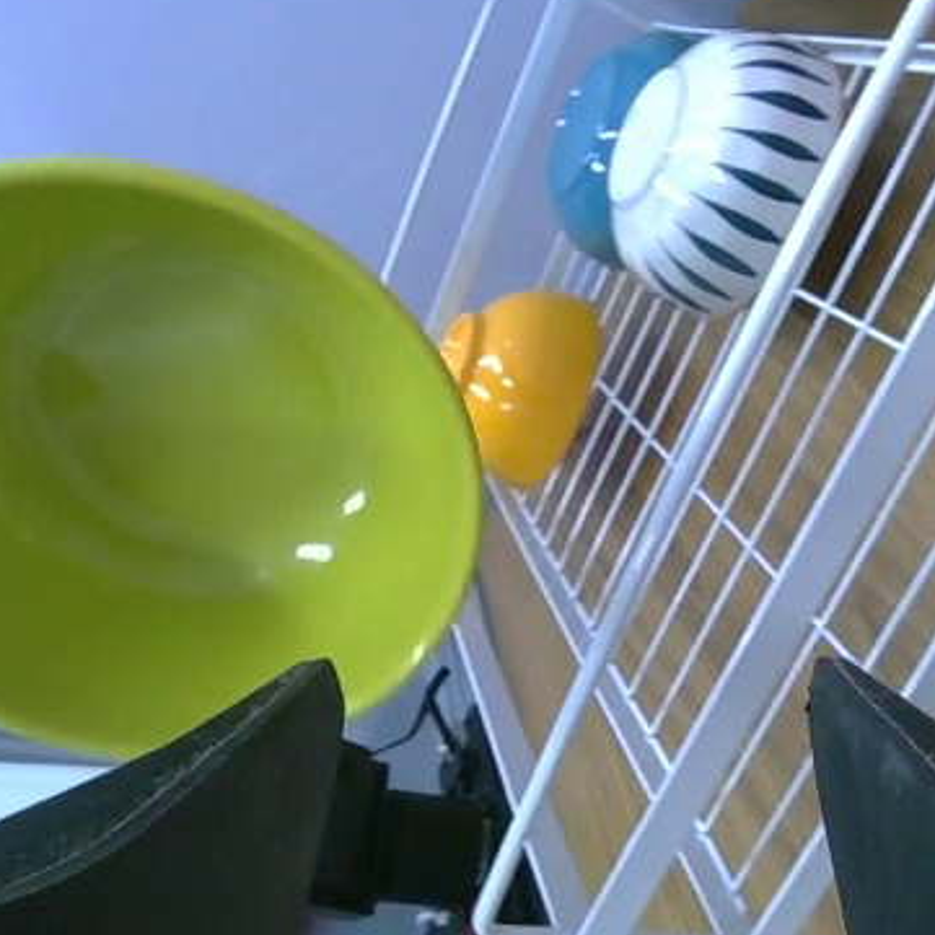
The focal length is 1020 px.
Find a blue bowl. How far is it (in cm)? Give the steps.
Pixel: (586, 133)
Opposite edges: (573, 242), (638, 38)
Span in the image = √((638 − 573)² + (242 − 38)²) = 214 px
Actual span ≈ 9.8 cm
Depth = focal length × actual span / span in the image = 1020 × 9.8 / 214 = 46.7 cm
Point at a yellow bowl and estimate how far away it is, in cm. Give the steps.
Pixel: (521, 358)
Opposite edges: (505, 299), (563, 452)
Span in the image = √((563 − 505)² + (452 − 299)²) = 164 px
Actual span ≈ 8.5 cm
Depth = focal length × actual span / span in the image = 1020 × 8.5 / 164 = 52.9 cm
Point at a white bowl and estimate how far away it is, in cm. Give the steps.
Pixel: (729, 133)
Opposite edges: (652, 286), (775, 38)
Span in the image = √((775 − 652)² + (286 − 38)²) = 277 px
Actual span ≈ 9.9 cm
Depth = focal length × actual span / span in the image = 1020 × 9.9 / 277 = 36.5 cm
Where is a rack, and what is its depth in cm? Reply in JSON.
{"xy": [723, 534], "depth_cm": 46.0}
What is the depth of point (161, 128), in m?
0.592
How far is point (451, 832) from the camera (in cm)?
55.5
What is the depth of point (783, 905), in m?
0.286
